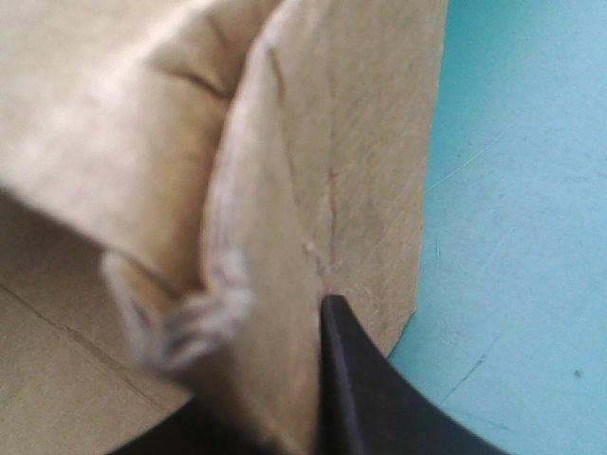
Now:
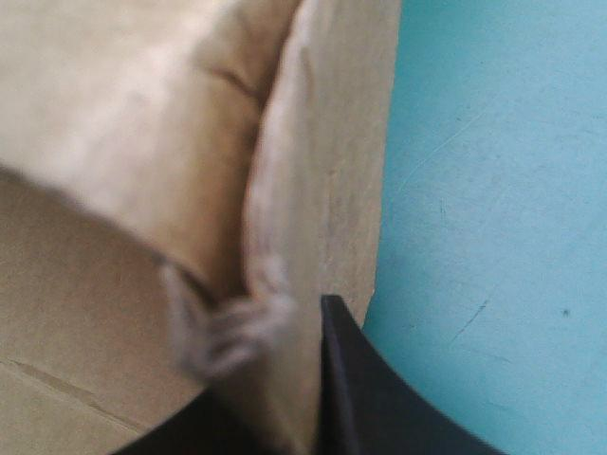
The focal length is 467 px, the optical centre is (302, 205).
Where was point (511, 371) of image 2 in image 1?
[512, 441]
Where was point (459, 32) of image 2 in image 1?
[462, 72]
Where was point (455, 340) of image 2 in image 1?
[447, 400]
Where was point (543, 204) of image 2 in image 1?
[551, 249]
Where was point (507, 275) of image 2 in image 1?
[509, 326]
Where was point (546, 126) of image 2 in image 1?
[553, 167]
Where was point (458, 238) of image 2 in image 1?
[454, 281]
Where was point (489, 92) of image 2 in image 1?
[492, 130]
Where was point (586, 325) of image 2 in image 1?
[601, 391]
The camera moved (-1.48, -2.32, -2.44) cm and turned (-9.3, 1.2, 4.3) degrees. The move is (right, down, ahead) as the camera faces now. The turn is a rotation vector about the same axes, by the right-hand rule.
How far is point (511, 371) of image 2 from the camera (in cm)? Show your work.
Same point in image 1: (512, 441)
Lens distortion: small
With the camera's turn undone = (512, 441) rotated by (9.3, -1.2, -4.3) degrees = (501, 336)
Disparity in y = 336 - 371 = -35 px
Pixels from centre = 336 - 205 = 131 px
Depth = (focal length * move down - pixels from centre * move ahead) / disparity = (467 * (-2.32) - 131 * (-2.44)) / (-35) = (-1083.44 - (-319.64)) / (-35) = -763.8 / (-35) = 21.8 cm
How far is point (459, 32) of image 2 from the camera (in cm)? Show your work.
Same point in image 1: (462, 72)
Lens distortion: small
With the camera's turn undone = (462, 72) rotated by (9.3, -1.2, -4.3) degrees = (447, -26)
Disparity in y = -26 - 32 = -58 px
Pixels from centre = -26 - 205 = -231 px
Depth = (focal length * move down - pixels from centre * move ahead) / disparity = (467 * (-2.32) - (-231) * (-2.44)) / (-58) = (-1083.44 - 563.64) / (-58) = -1647.08 / (-58) = 28.4 cm
